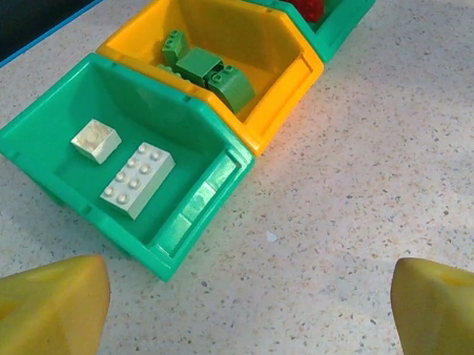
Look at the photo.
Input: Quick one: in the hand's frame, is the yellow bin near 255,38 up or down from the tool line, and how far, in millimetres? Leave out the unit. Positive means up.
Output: -33
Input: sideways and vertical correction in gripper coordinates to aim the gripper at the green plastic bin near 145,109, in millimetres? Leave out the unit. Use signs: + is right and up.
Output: -100, -89
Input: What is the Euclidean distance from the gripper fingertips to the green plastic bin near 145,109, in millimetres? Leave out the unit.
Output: 318
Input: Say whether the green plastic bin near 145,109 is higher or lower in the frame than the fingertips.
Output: higher
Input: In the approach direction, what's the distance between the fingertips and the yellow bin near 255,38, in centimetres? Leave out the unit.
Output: 34.4
